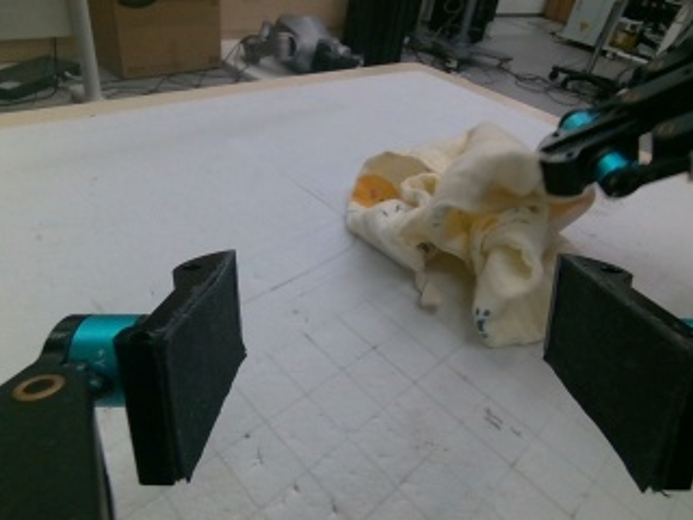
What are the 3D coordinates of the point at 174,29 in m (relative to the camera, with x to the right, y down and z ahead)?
(-0.795, -1.065, 2.162)

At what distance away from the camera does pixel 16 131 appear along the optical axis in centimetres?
31.4

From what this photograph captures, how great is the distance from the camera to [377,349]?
0.21 metres

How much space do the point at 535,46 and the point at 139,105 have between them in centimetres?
429.6

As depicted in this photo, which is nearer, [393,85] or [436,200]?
[436,200]

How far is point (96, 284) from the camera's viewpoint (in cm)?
21.2

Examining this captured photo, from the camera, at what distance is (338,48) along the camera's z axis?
237.4cm

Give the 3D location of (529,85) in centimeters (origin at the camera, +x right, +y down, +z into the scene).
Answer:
(120.1, -114.5, 307.0)

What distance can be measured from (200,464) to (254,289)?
3.52 inches

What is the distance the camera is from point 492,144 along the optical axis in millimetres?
222

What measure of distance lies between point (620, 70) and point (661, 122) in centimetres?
385.9

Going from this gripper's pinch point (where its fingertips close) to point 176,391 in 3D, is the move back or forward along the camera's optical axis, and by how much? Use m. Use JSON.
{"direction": "back", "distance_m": 0.045}

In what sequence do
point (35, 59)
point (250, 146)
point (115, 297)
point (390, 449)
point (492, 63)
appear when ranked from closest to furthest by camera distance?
point (390, 449), point (115, 297), point (250, 146), point (35, 59), point (492, 63)

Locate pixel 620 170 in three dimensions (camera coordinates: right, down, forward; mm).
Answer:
(111, -37, 190)

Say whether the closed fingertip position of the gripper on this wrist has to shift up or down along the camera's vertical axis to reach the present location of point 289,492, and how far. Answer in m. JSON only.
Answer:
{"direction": "down", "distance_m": 0.068}

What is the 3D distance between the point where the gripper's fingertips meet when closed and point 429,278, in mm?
143

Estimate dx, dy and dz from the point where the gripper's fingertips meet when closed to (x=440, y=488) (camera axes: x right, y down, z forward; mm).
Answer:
(22, 71, 47)

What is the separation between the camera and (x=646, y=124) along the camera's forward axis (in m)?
0.20

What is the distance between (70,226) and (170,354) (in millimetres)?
213

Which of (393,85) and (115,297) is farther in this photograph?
(393,85)

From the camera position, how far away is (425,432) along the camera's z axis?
0.583 ft

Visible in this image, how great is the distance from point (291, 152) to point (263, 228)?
0.337ft

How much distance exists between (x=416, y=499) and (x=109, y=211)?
213 millimetres

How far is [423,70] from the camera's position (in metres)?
0.63

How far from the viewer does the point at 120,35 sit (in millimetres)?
2009

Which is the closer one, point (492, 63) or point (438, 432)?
point (438, 432)

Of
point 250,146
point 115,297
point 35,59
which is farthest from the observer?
point 35,59
